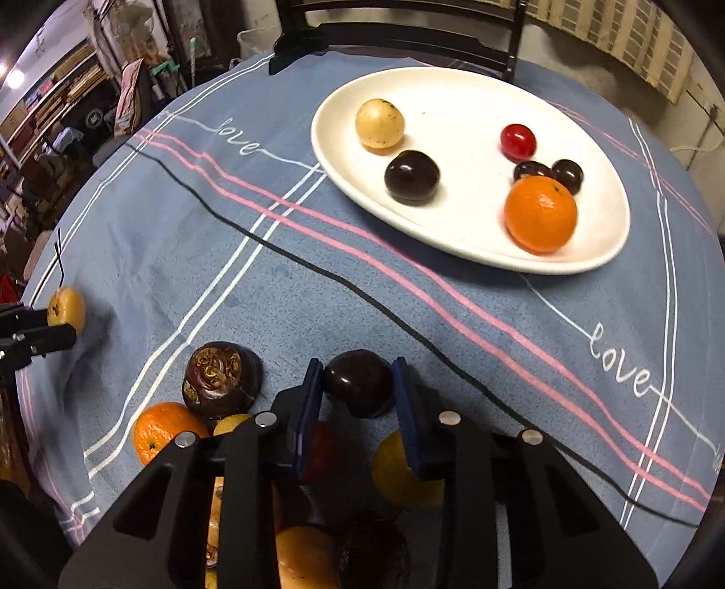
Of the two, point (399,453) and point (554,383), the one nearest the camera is point (399,453).
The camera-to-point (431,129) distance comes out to 20.2 cm.
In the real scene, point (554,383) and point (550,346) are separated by 2.1 cm, point to point.
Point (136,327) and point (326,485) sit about 16.3 cm from each other.
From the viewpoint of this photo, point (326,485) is 11.1 cm away.
